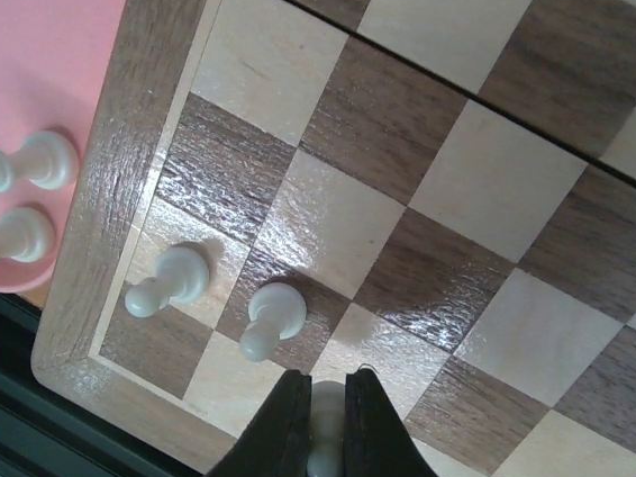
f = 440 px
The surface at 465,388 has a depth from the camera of 0.120 metres.
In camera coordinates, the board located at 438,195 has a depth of 0.106 metres.
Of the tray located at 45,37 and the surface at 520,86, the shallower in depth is the surface at 520,86.
